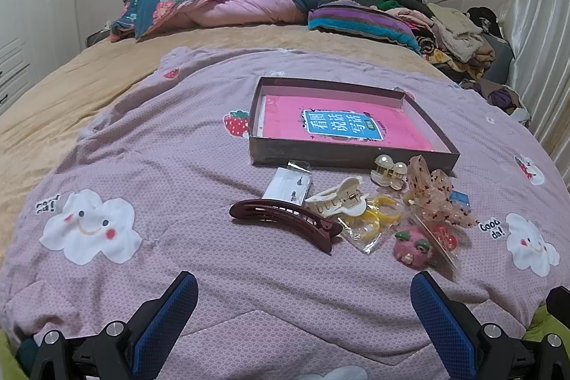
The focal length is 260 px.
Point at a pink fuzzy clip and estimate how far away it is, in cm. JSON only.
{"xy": [413, 247], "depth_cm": 23.1}
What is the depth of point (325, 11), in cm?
105.8
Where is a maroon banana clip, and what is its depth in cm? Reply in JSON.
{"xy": [286, 222], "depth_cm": 25.6}
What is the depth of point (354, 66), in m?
0.66
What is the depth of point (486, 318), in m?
0.22
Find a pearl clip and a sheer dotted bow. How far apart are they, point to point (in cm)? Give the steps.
Pearl clip: pixel (389, 171), depth ≈ 30.8 cm
Sheer dotted bow: pixel (438, 192), depth ≈ 24.6 cm
Gap across the image ≈ 4.4 cm
Depth gap = 30.8 - 24.6 = 6.2 cm
Straight-line distance = √(gap across the image² + depth gap²) = √(4.4² + 6.2²) = 7.6 cm
